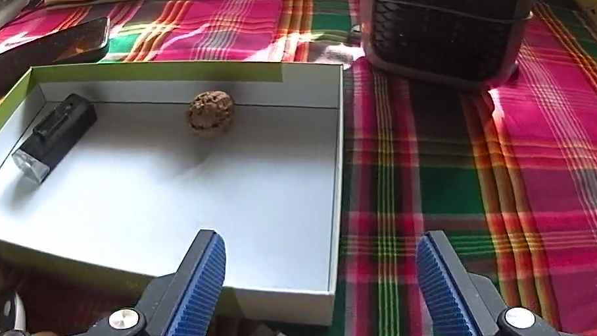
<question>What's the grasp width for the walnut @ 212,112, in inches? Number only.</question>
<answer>1.1</answer>
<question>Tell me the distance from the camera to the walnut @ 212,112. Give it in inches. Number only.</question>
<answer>9.0</answer>
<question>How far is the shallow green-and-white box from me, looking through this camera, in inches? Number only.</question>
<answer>8.0</answer>
